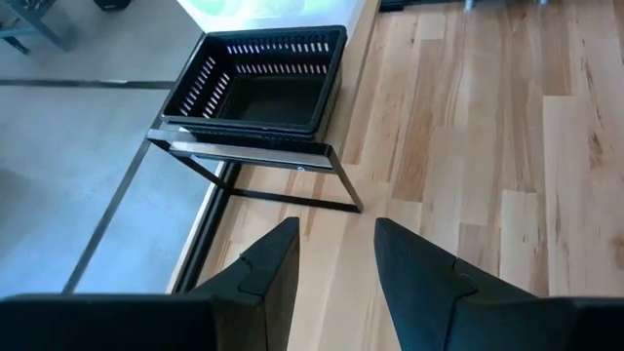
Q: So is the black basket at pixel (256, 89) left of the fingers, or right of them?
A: I'm going with left.
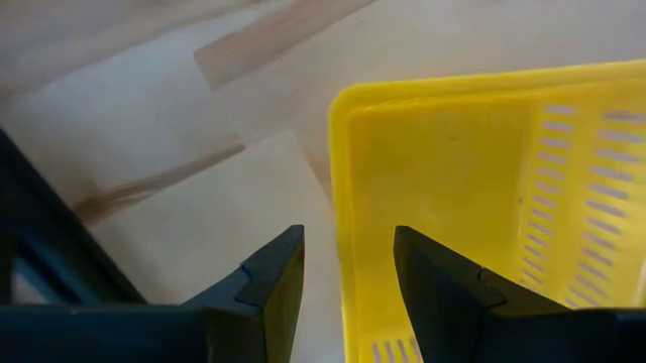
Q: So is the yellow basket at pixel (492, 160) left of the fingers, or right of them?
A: I'm going with right.
